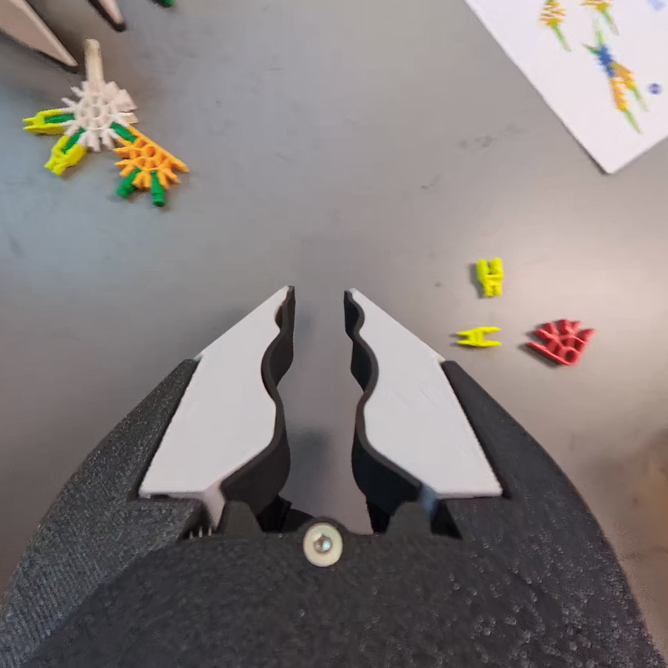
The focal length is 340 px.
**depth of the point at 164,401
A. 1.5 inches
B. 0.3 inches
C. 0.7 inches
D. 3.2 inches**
D. 3.2 inches

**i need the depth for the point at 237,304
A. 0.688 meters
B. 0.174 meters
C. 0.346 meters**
B. 0.174 meters

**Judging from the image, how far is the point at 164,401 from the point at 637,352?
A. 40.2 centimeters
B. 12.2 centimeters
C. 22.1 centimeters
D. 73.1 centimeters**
C. 22.1 centimeters

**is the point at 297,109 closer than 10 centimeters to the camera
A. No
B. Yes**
A. No

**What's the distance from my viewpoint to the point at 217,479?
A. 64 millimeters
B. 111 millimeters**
A. 64 millimeters

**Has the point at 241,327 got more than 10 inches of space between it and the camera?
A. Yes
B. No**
B. No

